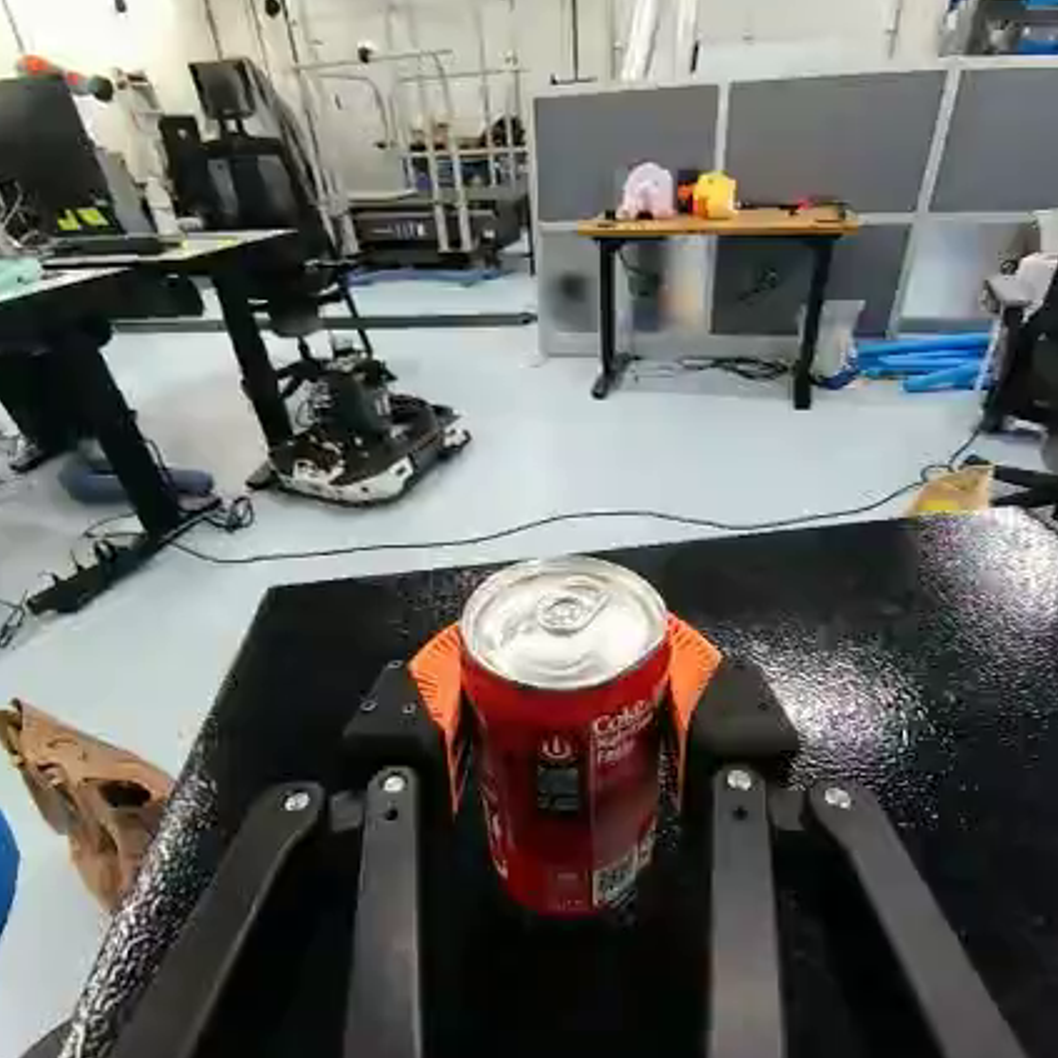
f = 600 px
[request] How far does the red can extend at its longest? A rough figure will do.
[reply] around 0.11 meters
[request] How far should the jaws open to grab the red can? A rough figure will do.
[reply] Probably around 0.05 meters.
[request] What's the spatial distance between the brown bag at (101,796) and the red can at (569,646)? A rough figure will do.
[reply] The distance is about 0.94 meters.
